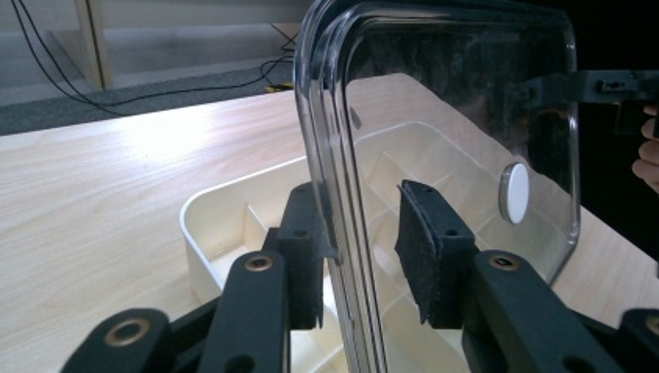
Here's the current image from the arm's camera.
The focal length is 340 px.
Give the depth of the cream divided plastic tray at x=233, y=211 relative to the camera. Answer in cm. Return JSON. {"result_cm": 26.1}
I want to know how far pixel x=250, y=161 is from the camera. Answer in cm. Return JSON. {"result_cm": 37.3}
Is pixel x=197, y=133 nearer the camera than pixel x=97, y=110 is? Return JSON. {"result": true}
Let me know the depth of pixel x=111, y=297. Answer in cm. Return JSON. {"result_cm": 23.8}
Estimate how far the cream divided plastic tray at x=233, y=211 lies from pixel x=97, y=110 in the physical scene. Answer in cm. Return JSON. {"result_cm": 126.3}
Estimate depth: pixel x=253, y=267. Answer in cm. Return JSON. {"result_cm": 7.0}
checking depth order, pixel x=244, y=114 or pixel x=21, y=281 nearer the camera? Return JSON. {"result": "pixel x=21, y=281"}
